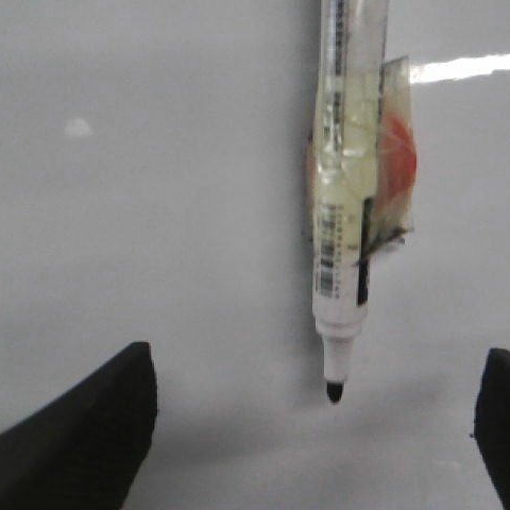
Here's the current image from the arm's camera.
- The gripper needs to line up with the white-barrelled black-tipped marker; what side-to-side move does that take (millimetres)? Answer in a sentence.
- The left/right gap between the gripper fingers and the white-barrelled black-tipped marker measures 6 millimeters to the right.
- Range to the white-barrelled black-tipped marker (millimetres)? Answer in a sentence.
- The white-barrelled black-tipped marker is at a depth of 129 millimeters.
